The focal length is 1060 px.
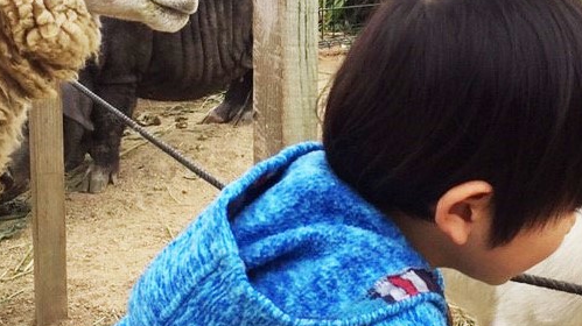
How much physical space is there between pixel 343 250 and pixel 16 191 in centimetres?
450

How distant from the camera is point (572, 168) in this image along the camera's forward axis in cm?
118

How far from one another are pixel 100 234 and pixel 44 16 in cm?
244

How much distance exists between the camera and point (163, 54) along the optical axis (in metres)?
6.21

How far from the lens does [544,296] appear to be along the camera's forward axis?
2.37 metres

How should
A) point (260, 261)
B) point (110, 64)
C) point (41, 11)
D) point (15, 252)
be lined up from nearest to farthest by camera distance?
point (260, 261), point (41, 11), point (15, 252), point (110, 64)

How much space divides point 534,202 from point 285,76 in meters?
1.50

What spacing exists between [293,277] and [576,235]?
141 centimetres

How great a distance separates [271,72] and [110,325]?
1.71 metres

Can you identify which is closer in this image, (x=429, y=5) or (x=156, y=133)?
(x=429, y=5)

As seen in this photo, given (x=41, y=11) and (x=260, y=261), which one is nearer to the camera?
(x=260, y=261)

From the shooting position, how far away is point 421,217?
4.00ft

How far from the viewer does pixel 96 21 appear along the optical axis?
10.2 feet

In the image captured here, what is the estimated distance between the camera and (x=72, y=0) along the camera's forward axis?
296cm

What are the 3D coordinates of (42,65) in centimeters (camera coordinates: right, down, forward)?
(-71, -28, 305)

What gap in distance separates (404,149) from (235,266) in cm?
23

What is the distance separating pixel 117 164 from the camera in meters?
6.03

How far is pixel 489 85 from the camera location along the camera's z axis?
3.68 ft

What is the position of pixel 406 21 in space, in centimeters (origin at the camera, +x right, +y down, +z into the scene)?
(13, -16, 115)

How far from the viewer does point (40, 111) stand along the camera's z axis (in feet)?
12.3

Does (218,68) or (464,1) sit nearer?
(464,1)

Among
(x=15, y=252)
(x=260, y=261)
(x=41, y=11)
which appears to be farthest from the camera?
(x=15, y=252)

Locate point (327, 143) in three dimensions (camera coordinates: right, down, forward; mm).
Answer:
(42, -22, 1222)
